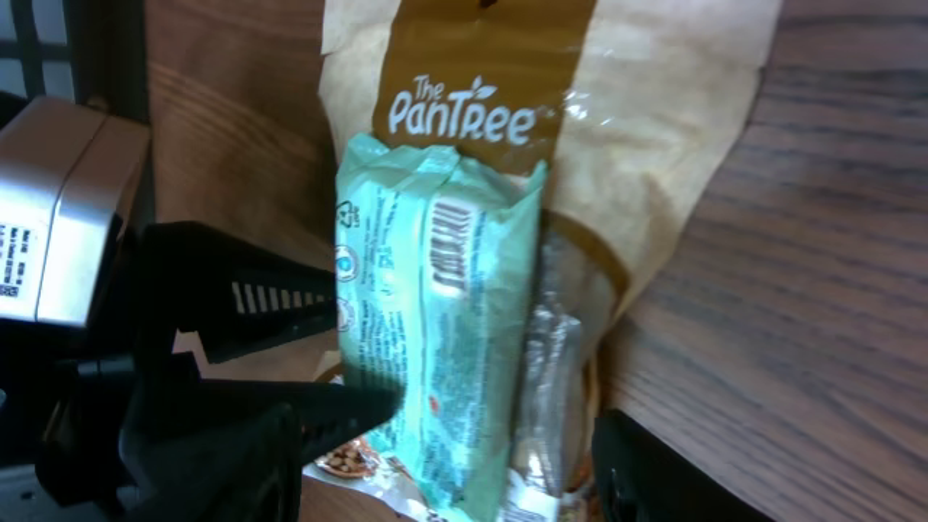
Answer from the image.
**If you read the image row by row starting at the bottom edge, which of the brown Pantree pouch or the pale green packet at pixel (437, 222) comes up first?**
The pale green packet.

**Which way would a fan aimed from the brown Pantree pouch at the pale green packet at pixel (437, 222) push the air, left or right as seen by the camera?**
Left.

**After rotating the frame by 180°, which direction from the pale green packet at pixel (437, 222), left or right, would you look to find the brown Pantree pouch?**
Left.

